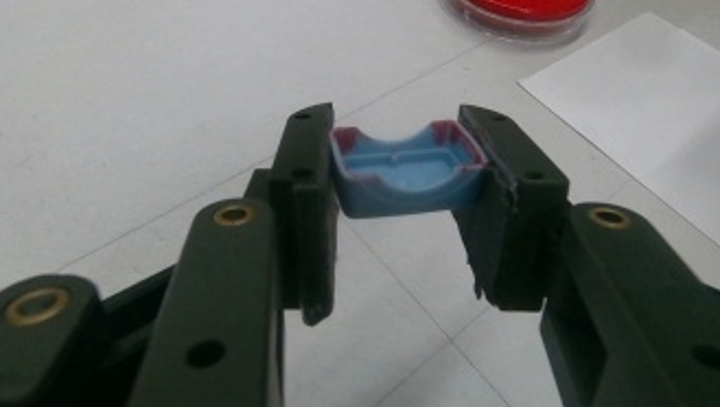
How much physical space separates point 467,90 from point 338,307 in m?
0.11

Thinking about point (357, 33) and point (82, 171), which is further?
point (357, 33)

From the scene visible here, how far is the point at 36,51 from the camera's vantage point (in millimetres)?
198

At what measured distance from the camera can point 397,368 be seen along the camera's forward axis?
5.42 inches

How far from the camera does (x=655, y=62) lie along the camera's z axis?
8.83 inches

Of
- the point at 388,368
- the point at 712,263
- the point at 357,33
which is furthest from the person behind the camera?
the point at 357,33

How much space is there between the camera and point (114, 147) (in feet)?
0.57

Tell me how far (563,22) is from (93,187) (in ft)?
0.70

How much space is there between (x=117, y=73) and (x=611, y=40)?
0.756 ft

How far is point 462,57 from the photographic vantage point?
21.6cm

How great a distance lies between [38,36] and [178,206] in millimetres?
115

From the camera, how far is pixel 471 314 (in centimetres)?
14.9

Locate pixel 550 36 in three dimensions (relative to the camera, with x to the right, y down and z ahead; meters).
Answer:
(0.093, -0.082, 0.228)

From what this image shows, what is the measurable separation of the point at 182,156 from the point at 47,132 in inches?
2.05

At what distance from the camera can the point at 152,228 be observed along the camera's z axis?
156 millimetres

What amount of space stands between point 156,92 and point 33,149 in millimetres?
48

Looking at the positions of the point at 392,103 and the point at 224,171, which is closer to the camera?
the point at 224,171

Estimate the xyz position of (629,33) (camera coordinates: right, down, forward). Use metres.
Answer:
(0.136, -0.086, 0.235)

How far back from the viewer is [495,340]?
0.475 feet

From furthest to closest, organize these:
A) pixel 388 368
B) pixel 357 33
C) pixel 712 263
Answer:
1. pixel 357 33
2. pixel 712 263
3. pixel 388 368

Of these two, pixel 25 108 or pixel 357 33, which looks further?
pixel 357 33

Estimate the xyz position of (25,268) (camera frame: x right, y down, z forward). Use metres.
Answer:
(-0.102, 0.020, 0.145)

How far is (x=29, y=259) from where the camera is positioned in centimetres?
14.6
